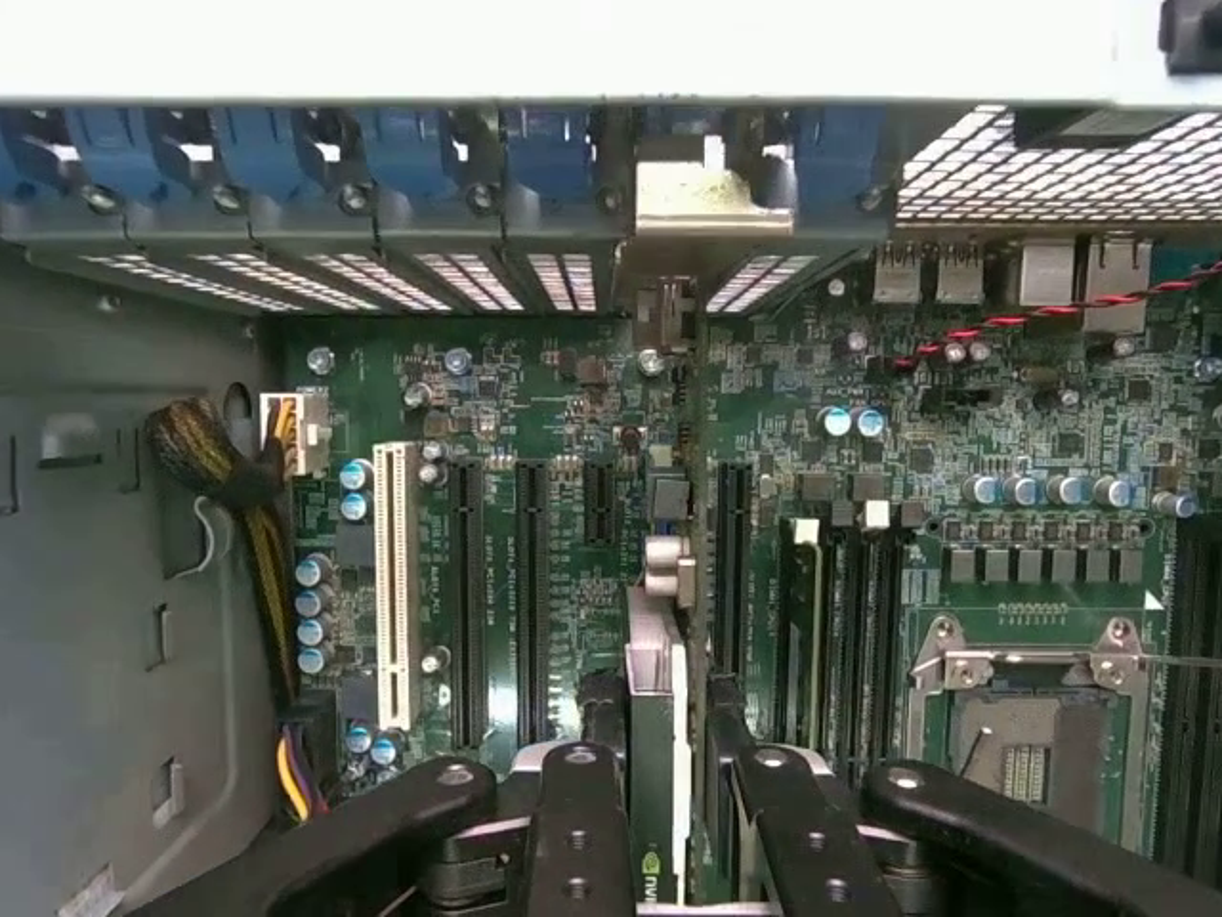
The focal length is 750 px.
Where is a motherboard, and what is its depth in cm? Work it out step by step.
Position in the image: (919, 549)
Edges: (292, 497), (1175, 562)
Size in the image = √((1175 - 292)² + (562 - 497)²) = 885 px
Actual size ≈ 27.5 cm
Distance from the camera = focal length · actual size / size in the image = 750 · 27.5 / 885 = 23.3 cm
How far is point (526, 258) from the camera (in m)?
0.14
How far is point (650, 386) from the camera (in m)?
0.23
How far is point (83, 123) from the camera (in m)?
0.10
